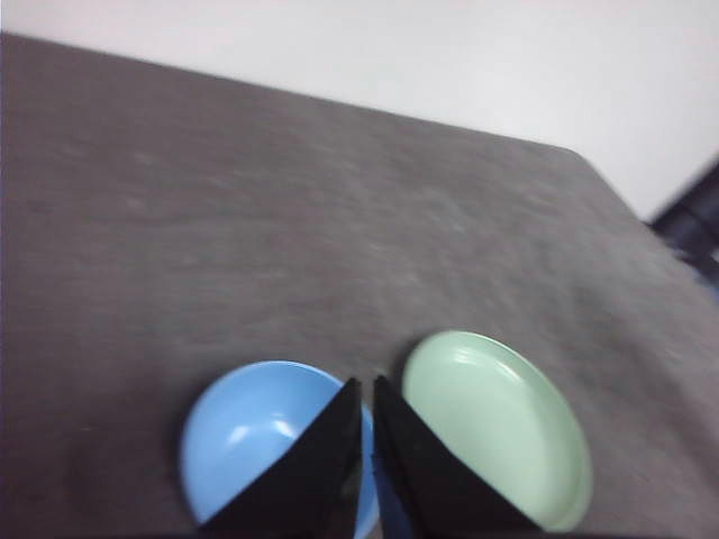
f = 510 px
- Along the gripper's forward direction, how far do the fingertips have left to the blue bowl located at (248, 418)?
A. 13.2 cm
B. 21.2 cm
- B
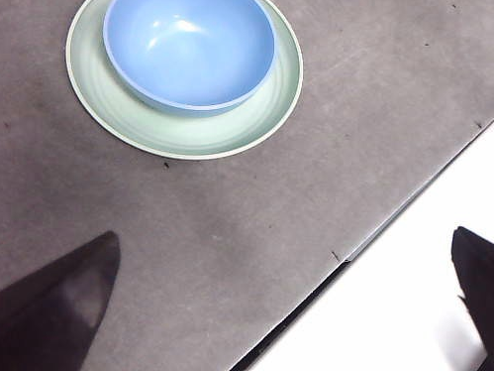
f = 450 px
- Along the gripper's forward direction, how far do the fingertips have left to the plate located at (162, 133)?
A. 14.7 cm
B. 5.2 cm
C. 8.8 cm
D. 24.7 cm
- D
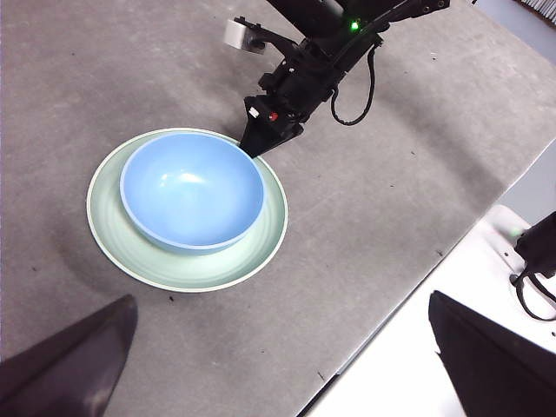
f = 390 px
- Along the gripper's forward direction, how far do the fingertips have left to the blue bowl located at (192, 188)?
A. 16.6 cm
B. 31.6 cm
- B
